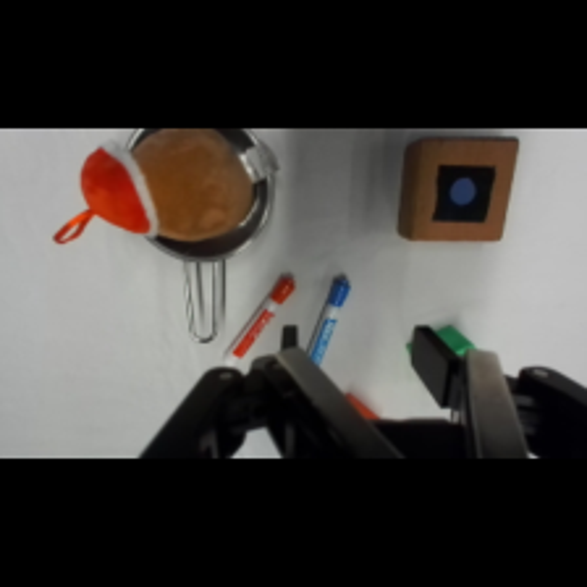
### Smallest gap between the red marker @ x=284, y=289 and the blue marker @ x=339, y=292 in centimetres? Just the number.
3.7

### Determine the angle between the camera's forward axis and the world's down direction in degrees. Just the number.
15

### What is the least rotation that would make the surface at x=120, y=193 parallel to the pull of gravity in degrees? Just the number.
86

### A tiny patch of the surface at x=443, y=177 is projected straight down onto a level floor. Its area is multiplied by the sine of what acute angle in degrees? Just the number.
89

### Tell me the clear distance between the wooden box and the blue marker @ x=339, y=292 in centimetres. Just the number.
7.0

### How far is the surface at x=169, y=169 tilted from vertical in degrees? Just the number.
72

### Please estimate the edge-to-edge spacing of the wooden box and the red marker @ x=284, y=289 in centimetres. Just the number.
11.6

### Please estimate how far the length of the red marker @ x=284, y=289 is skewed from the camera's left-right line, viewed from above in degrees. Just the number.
54

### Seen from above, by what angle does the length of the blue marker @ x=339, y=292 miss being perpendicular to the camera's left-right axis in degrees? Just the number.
13

